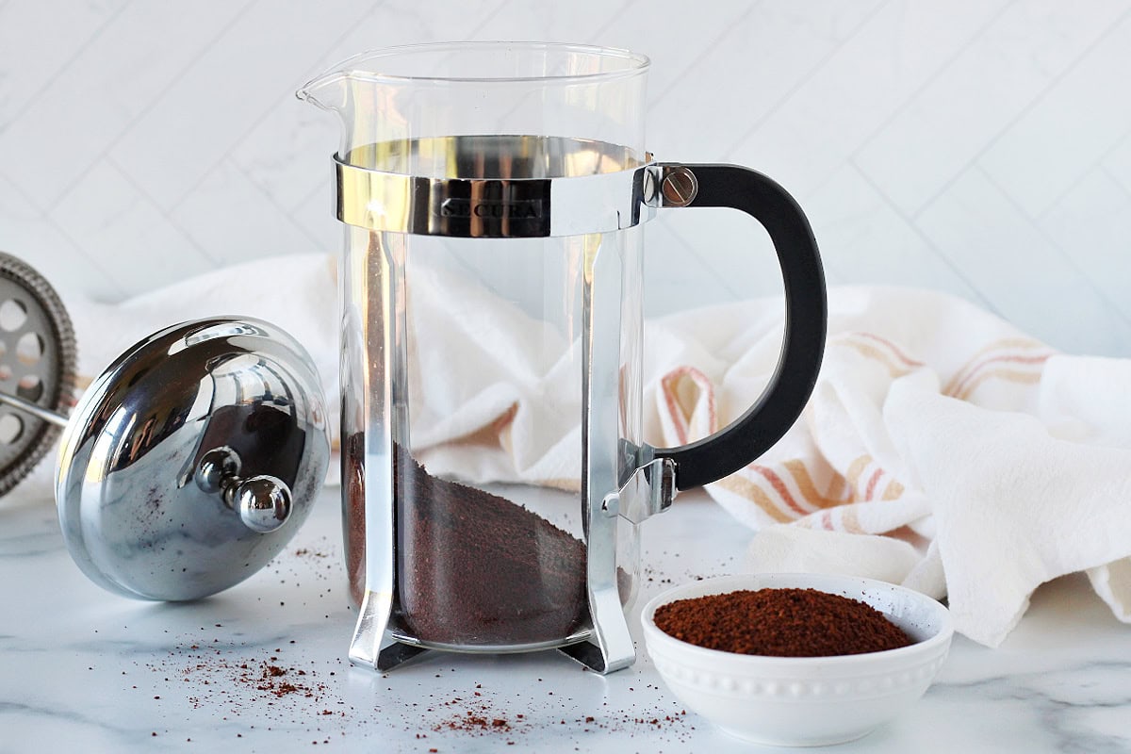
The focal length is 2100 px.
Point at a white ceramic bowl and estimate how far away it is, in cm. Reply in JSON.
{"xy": [804, 680], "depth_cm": 58.5}
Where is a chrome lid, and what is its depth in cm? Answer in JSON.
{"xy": [193, 460], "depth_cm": 67.8}
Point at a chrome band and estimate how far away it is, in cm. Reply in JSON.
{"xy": [496, 188], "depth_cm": 61.7}
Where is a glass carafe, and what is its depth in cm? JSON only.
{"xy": [516, 341], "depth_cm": 63.5}
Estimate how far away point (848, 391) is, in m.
0.81
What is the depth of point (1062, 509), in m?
0.69
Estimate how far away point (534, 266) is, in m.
0.63
